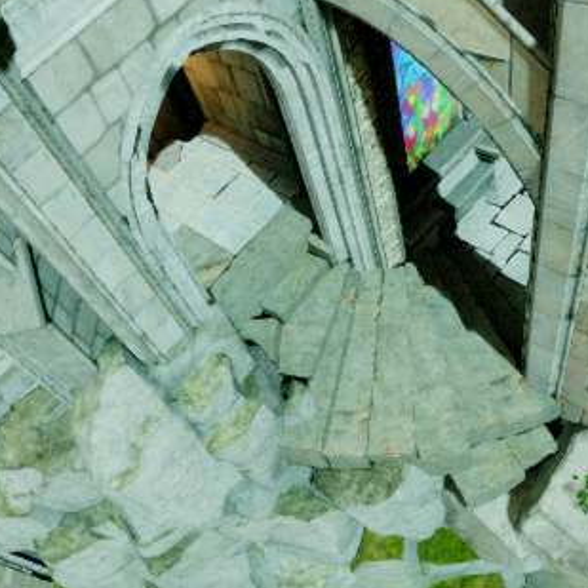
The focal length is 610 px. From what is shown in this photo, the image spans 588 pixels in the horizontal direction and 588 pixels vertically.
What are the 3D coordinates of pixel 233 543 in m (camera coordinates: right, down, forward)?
(-1.29, 5.21, 12.19)

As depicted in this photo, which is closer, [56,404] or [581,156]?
[581,156]

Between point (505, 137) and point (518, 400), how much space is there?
4804 mm

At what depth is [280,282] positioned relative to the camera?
10.9 meters

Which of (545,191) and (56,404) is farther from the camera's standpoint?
(56,404)

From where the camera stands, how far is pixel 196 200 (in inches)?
495

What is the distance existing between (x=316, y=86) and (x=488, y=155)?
17.7ft

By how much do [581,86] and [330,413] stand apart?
5.79m

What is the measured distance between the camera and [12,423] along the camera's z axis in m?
10.5

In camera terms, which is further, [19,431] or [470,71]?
[19,431]

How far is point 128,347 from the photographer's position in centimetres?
785

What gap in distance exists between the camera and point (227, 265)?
37.3ft

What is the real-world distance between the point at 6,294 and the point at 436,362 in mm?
6824

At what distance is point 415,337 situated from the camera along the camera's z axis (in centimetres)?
1073

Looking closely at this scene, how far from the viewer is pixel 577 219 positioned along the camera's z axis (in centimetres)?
699

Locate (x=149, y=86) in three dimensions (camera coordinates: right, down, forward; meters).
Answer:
(-1.53, -2.12, 6.38)

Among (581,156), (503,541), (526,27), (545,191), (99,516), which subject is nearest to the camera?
(526,27)

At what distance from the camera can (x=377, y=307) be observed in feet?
35.8

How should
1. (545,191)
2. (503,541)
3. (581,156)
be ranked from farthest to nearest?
(503,541), (545,191), (581,156)

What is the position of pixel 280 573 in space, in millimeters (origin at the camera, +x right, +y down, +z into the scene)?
(-328, 6220, 13034)

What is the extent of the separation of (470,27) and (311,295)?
543 centimetres

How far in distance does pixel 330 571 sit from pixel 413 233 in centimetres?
750

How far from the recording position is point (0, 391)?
10.9 metres
